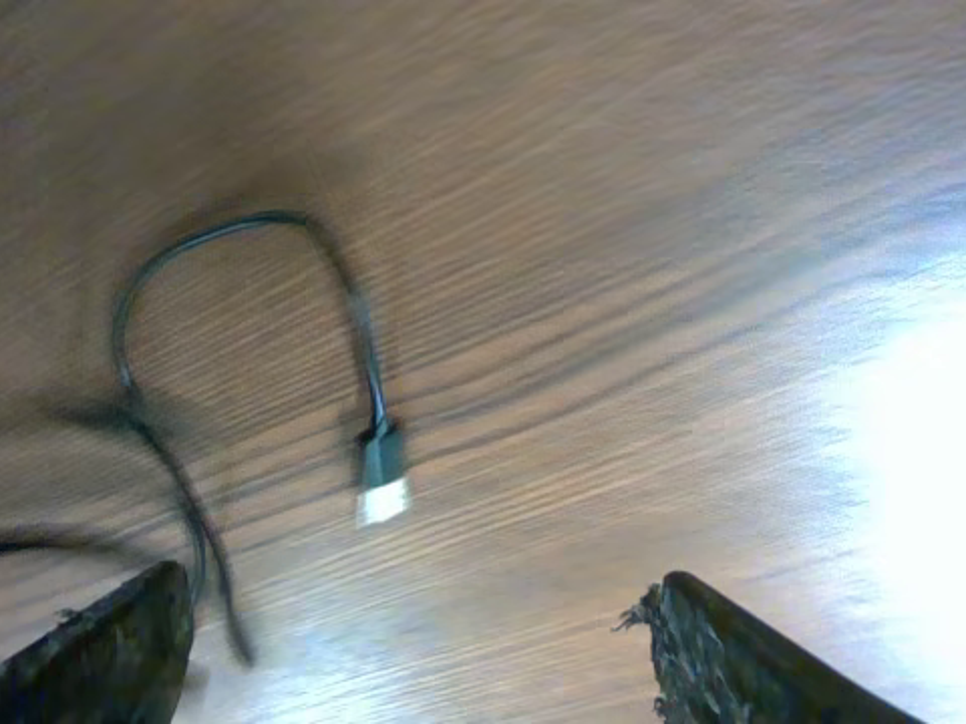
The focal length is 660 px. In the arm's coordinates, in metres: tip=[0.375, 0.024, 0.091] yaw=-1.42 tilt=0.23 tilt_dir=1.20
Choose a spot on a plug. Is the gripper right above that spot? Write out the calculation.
Plug: pixel (383, 495)
Where the gripper would land: (499, 376)
Error right in the image ≈ -0.035 m
Error up in the image ≈ -0.042 m
Image right, in the arm's axes = (cos(yaw), sin(yaw)) = (cos(-1.42), sin(-1.42)) = (0.150, -0.989)
Image up, in the arm's axes = (-sin(yaw), cos(yaw)) = (0.989, 0.150)
Move = error right × image right + error up × image up = -0.035 × (0.150, -0.989) + (-0.042) × (0.989, 0.150) = (-0.047, 0.028) m
New position = tip + move = (0.375, 0.024) + (-0.047, 0.028) = (0.328, 0.052) m
Length of the move = √((-0.047)² + 0.028²) = 0.055 m
Lined up (within 0.02 m)? 0.055 ≥ 0.02, so no
